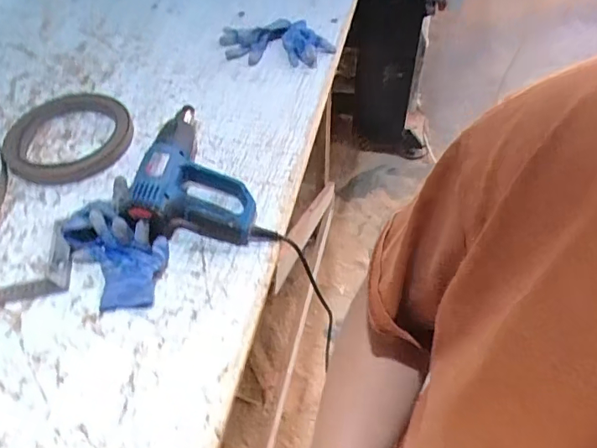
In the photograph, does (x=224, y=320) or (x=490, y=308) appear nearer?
(x=490, y=308)

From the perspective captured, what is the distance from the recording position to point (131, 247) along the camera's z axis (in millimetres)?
699

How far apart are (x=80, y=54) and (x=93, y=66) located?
64 mm

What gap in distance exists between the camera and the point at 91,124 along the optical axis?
88.7 centimetres

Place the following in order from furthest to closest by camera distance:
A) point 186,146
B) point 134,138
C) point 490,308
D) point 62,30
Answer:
point 62,30 → point 134,138 → point 186,146 → point 490,308

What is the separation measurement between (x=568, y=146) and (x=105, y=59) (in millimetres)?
1003

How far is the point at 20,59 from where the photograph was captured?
104.4cm

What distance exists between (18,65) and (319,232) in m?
0.792

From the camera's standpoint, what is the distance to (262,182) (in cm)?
77.8

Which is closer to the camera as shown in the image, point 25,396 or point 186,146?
point 25,396

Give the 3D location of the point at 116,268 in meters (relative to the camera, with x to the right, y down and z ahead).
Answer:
(-0.255, 0.062, 0.689)

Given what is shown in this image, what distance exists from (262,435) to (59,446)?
68.8 centimetres

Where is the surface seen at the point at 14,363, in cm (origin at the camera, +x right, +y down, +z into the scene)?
(-36.1, 17.8, 62.5)

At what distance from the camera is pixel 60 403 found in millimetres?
589

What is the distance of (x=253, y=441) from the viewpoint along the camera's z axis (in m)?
1.162

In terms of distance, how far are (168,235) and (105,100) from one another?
340mm

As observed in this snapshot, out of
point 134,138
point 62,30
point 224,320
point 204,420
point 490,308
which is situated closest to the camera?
point 490,308

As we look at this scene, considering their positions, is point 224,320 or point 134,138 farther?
point 134,138

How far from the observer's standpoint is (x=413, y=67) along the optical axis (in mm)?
1310

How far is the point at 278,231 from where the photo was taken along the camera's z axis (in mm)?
726

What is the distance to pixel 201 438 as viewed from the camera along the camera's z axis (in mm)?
556

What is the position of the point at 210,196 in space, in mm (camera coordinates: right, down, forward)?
(-139, -43, 780)

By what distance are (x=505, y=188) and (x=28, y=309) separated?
2.142 feet
